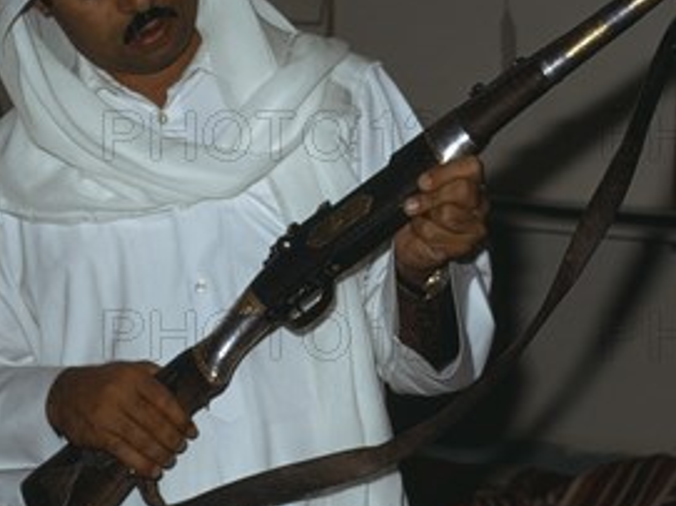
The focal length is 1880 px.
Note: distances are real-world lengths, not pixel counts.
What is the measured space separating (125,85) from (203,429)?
1.14ft

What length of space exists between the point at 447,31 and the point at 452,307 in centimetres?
277

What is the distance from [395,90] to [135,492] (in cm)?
47

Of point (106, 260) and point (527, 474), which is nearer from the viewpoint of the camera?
point (106, 260)

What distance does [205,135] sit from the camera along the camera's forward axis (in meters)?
1.82

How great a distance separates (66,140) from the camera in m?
1.82

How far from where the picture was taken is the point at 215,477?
1.80m

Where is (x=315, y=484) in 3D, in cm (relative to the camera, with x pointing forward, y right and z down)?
(175, -2, 22)

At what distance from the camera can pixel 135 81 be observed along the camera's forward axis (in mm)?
1844

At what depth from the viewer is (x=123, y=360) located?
1.82 m

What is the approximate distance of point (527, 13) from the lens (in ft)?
14.3

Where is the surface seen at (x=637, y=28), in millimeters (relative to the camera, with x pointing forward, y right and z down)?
(4316, 691, -518)

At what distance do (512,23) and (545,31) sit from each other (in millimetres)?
78

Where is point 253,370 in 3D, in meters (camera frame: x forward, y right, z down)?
(1.81, -0.08, 0.11)

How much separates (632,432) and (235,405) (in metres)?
2.73

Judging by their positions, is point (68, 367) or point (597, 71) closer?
point (68, 367)

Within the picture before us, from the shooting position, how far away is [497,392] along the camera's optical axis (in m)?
4.49

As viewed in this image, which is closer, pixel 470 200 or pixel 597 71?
pixel 470 200

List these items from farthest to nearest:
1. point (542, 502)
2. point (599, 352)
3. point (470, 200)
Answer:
point (599, 352), point (542, 502), point (470, 200)

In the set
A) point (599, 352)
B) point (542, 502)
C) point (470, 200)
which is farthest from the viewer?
point (599, 352)

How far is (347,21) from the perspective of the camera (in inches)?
180

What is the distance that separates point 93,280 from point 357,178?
275mm

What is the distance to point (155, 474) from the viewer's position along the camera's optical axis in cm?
172
